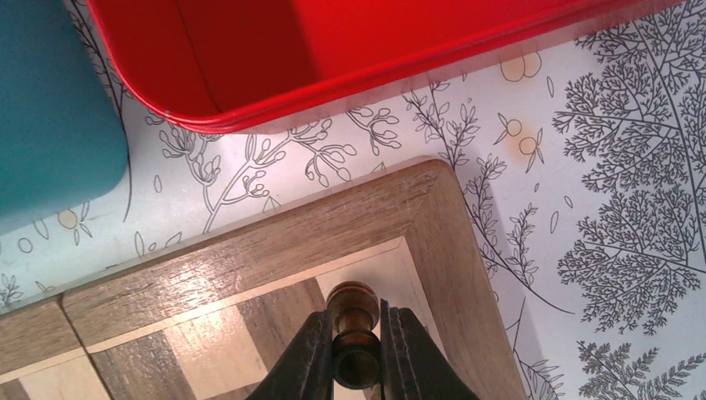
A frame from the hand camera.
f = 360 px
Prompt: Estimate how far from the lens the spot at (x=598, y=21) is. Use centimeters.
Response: 9.9 cm

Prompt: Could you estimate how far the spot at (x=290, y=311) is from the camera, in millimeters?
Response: 125 mm

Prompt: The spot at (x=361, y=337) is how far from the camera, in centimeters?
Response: 7.9 cm

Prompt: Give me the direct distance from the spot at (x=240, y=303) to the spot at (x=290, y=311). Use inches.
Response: 0.7 in

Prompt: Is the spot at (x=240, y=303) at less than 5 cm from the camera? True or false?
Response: False

